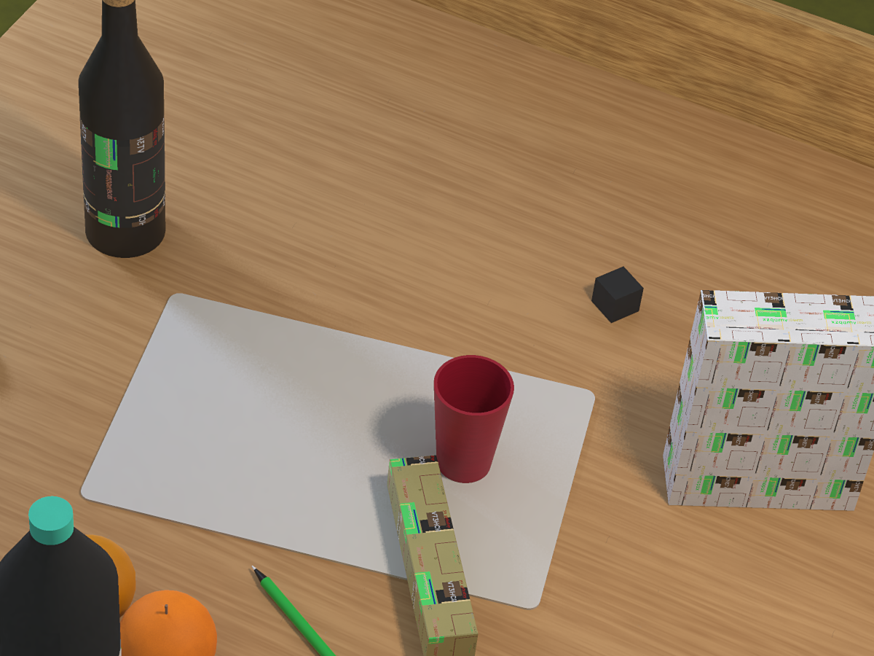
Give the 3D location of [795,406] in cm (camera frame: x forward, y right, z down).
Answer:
(194.8, 29.9, 6.5)

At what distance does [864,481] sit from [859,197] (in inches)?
14.57

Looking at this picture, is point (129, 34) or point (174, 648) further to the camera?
point (129, 34)

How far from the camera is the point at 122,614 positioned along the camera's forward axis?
74.35 inches

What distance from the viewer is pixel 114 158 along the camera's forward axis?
6.896 feet

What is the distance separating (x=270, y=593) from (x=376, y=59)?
69.7cm

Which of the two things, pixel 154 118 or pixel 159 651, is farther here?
pixel 154 118

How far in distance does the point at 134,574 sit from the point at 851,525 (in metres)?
0.627

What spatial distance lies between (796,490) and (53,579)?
71.6cm

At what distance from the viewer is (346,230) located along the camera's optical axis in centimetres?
224.3

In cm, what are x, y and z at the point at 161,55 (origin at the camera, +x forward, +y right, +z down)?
(239.5, -28.3, -27.9)

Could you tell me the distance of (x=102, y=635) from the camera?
65.03 inches

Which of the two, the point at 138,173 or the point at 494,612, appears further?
the point at 138,173

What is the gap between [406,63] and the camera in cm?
241.6

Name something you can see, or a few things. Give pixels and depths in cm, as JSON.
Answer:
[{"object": "block", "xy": [617, 294], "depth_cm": 216.6}]

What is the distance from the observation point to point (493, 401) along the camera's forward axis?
2.021 meters

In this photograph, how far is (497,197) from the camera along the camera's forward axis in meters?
2.290

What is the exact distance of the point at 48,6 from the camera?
95.82 inches
